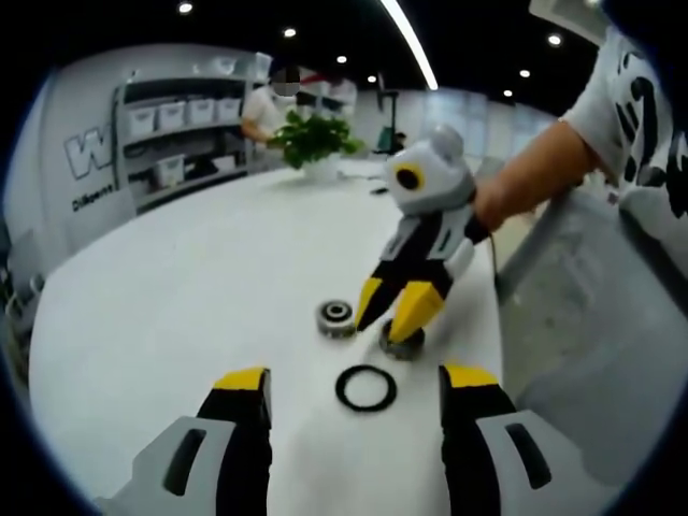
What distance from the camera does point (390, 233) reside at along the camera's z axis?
44.4 centimetres

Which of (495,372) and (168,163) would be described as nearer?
(495,372)

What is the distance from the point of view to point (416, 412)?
0.484 ft

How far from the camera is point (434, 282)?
0.533ft

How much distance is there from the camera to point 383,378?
17.7 centimetres

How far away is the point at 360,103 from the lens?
4545 millimetres

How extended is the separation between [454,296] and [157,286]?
448mm

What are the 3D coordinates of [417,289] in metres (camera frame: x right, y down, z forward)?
(0.050, 0.018, 0.163)

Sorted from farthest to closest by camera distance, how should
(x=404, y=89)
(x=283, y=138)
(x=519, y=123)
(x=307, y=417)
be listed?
(x=404, y=89)
(x=519, y=123)
(x=283, y=138)
(x=307, y=417)

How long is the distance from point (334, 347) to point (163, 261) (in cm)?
38.5

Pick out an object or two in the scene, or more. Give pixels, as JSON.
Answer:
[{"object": "rings", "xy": [367, 388]}]

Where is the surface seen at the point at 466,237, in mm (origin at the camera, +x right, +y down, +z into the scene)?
(95, -23, 170)

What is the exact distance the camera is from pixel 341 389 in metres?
0.165

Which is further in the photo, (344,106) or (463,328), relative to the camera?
(344,106)

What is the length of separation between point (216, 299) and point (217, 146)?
2881 mm

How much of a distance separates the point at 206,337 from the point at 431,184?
273 millimetres

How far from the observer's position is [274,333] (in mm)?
218

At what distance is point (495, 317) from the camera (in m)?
0.237
